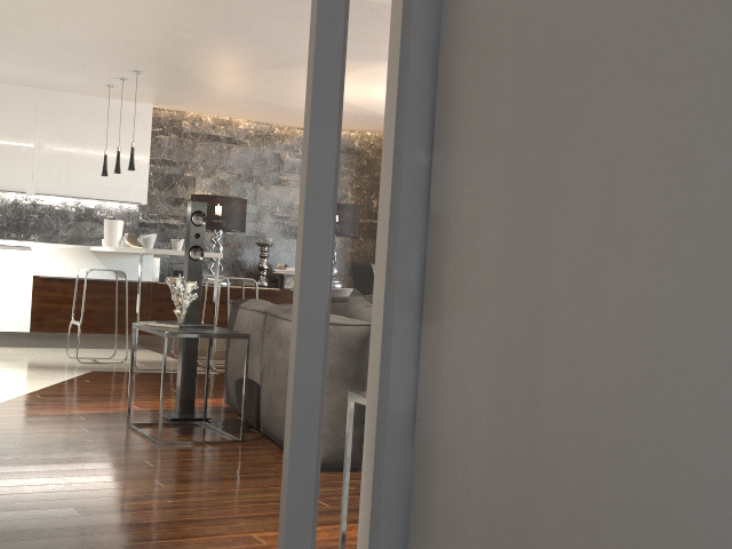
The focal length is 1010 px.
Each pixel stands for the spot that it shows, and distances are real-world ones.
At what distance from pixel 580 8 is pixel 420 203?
0.66 meters

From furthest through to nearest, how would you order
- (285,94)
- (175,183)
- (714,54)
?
(175,183) → (285,94) → (714,54)

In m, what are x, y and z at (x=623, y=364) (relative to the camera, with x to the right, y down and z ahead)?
(0.35, 0.12, 1.37)

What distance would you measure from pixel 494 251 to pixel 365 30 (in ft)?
1.90

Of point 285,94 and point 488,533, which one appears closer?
point 488,533

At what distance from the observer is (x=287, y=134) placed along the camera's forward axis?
11512mm

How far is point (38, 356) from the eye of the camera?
8.88 meters

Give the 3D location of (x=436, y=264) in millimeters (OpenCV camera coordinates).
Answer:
(144, -20, 2052)

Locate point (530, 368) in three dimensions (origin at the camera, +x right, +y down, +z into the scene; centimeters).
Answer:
(27, 15, 163)

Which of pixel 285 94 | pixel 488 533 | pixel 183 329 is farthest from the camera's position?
pixel 285 94

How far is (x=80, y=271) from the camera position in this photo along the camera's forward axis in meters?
8.76

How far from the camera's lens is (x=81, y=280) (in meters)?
9.78

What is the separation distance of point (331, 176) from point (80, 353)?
7788mm

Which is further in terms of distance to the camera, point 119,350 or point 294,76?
point 119,350

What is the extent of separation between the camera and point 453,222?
6.49 ft

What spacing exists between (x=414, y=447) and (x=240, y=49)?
19.1ft

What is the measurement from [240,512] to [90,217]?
729 cm

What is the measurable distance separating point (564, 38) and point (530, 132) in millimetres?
170

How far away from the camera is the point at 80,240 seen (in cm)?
1043

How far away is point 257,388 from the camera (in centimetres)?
556

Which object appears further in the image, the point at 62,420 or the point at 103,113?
the point at 103,113

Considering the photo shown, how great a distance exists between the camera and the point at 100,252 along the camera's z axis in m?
9.85

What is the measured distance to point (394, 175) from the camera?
6.89 ft
